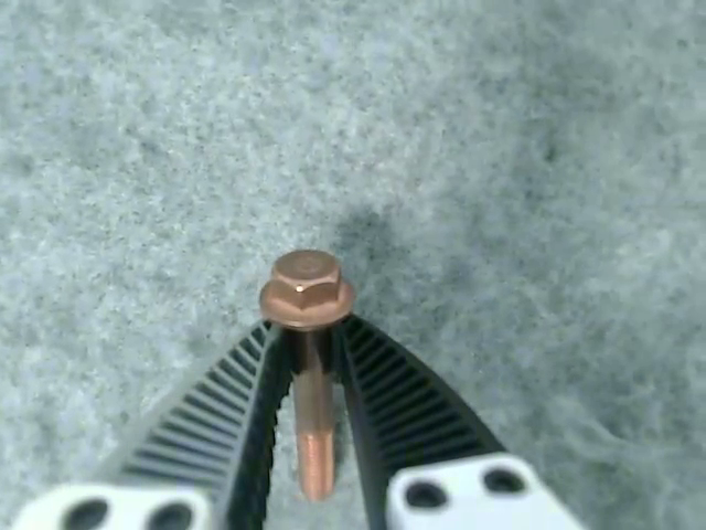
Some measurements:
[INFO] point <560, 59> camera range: 147 mm
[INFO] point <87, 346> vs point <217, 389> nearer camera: point <217, 389>
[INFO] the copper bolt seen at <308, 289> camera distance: 107 mm
